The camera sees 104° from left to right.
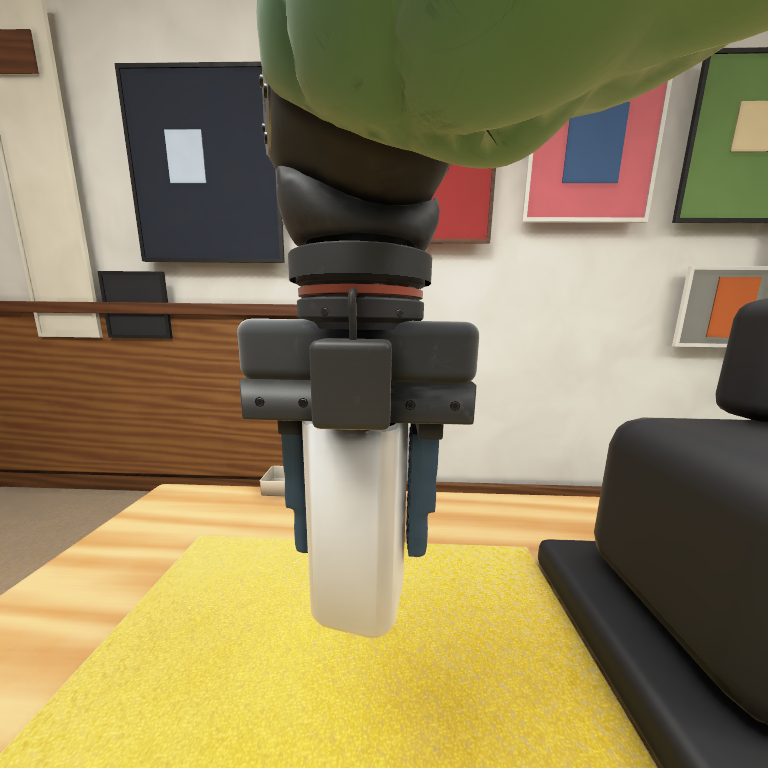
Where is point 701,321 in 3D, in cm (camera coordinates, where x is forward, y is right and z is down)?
(154.7, 163.8, -32.2)

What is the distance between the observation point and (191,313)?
5.267 ft

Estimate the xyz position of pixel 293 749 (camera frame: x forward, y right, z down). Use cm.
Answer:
(21.8, -6.6, 26.6)

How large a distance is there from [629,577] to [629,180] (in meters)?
1.872

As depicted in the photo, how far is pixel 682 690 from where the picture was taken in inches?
8.98

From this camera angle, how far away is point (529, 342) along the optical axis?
1676 millimetres

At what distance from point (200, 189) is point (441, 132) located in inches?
76.20

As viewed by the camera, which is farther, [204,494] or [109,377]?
[109,377]

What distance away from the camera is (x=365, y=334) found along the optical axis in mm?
133

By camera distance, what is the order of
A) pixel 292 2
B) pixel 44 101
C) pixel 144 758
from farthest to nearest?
pixel 44 101 → pixel 144 758 → pixel 292 2

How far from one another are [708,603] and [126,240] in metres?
2.367

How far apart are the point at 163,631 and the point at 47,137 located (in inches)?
92.92

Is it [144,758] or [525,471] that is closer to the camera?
[144,758]

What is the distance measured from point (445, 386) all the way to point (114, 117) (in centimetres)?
238.5

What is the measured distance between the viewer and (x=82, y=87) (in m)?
1.498

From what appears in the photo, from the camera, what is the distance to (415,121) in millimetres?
69

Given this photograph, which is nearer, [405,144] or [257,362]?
[405,144]

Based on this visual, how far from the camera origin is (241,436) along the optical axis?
177.0cm

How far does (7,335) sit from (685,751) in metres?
2.813

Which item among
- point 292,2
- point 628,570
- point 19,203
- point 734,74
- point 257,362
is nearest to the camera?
point 292,2

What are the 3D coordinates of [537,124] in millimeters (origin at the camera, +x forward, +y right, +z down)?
(64, 33, -56)

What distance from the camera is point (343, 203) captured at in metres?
0.117

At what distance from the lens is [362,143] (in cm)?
10.8
